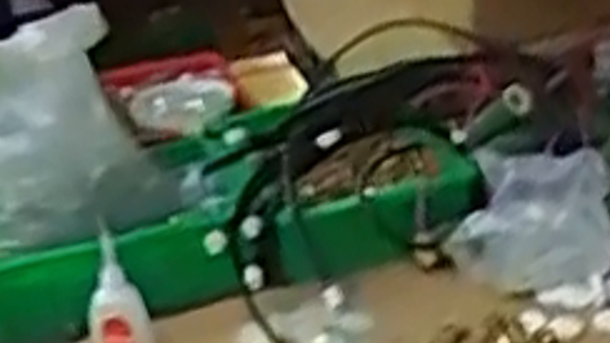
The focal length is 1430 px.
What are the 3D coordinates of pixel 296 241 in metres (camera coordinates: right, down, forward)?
(-0.007, 0.055, 1.128)

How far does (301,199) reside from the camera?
1.137 m

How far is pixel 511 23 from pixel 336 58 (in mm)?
167

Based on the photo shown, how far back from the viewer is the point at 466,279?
1090 mm

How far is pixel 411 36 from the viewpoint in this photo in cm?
132.3

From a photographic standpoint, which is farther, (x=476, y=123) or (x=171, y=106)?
(x=171, y=106)

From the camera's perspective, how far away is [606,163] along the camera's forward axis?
1137mm

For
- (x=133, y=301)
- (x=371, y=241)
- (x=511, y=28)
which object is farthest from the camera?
(x=511, y=28)

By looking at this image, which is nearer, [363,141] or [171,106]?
[363,141]

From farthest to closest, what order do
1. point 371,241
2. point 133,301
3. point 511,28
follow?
point 511,28 → point 371,241 → point 133,301

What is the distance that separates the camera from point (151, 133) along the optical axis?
131.0 cm

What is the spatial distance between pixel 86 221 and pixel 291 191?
0.563 ft

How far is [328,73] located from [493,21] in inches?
6.50

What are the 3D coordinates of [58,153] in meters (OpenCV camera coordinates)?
(-0.198, -0.014, 1.189)

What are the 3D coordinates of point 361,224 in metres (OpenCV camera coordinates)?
(0.045, 0.042, 1.153)

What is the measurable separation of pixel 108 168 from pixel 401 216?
23.8 centimetres

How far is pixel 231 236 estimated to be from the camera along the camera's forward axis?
42.87 inches

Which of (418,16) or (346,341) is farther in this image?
(418,16)

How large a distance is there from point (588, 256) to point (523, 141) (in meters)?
0.137

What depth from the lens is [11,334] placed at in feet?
3.762

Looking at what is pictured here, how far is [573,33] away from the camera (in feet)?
4.312

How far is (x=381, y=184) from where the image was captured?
118.7cm

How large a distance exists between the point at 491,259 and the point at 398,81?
0.200 metres
